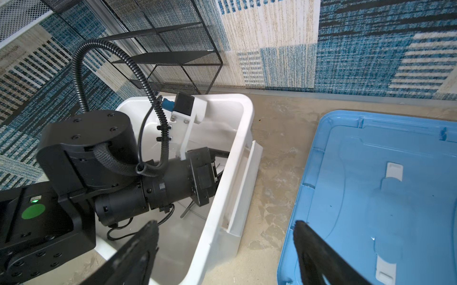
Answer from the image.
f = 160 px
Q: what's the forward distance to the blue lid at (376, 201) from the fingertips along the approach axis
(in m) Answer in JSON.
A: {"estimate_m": 0.118}
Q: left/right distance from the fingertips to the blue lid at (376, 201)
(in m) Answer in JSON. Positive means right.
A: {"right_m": 0.236}
